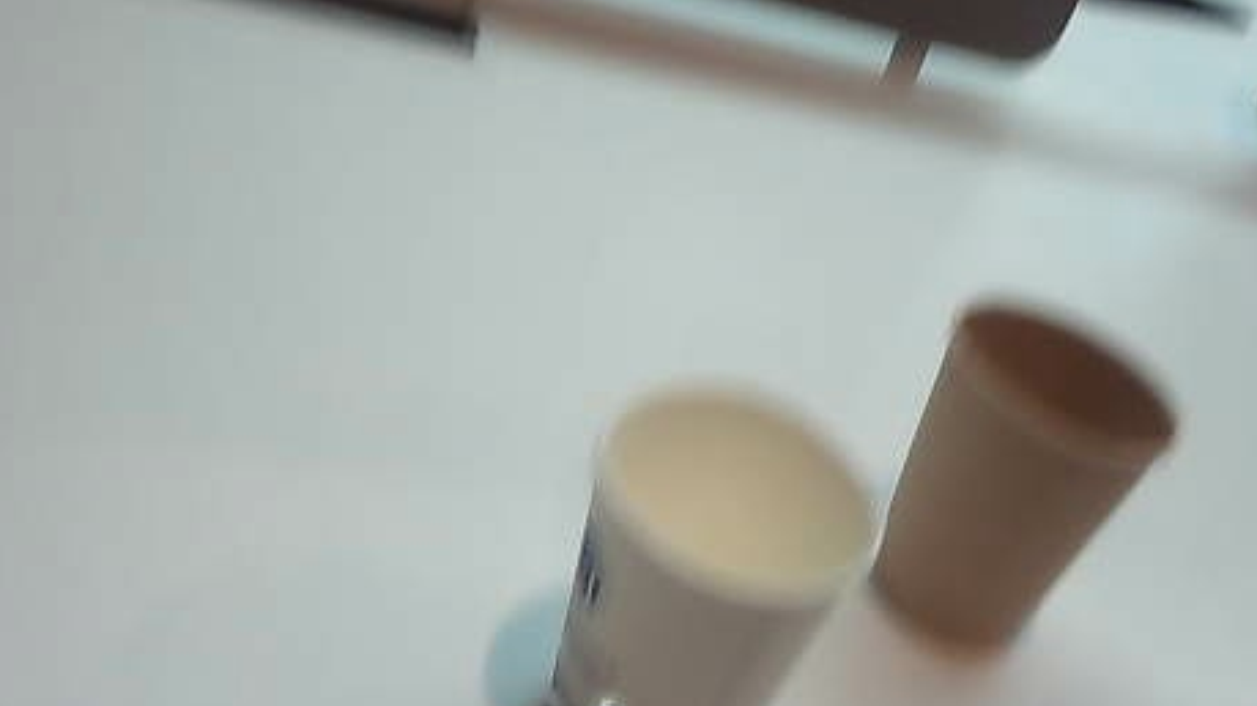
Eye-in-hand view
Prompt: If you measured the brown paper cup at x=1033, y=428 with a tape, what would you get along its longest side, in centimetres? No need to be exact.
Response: Probably 11 cm.

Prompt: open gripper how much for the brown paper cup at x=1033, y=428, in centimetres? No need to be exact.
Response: Looks like 6 cm.

